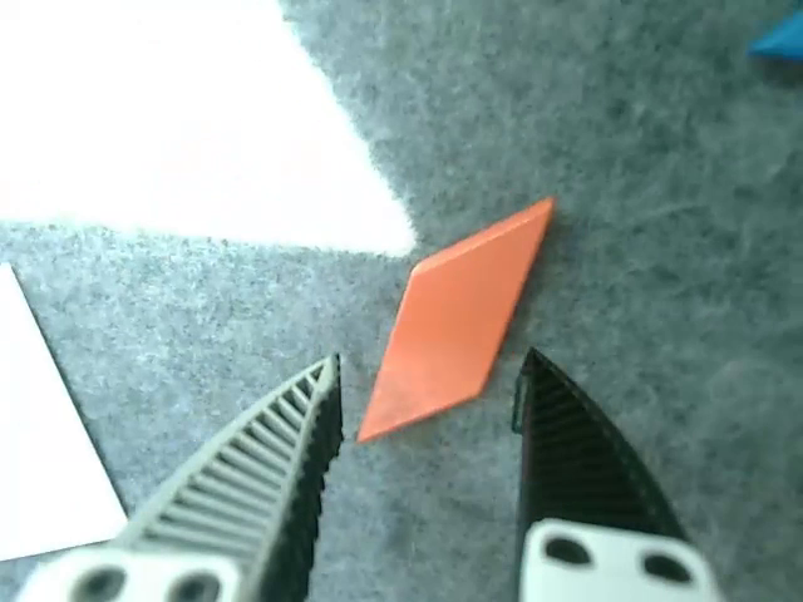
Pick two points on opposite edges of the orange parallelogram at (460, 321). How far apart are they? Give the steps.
Actual span ≈ 2.3 cm
Edge pixels: (403, 299), (503, 338)
Span in the image = √((503 - 403)² + (338 - 299)²) = 107 px
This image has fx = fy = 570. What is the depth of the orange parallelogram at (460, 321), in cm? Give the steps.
Depth = focal length · actual span / span in the image = 570 · 2.3 / 107 = 12.3 cm
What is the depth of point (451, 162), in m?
0.118
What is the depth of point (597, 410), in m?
0.102
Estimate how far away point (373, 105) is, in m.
0.113
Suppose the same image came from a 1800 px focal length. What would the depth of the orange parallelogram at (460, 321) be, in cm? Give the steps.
Depth = focal length · actual span / span in the image = 1800 · 2.3 / 107 = 38.7 cm
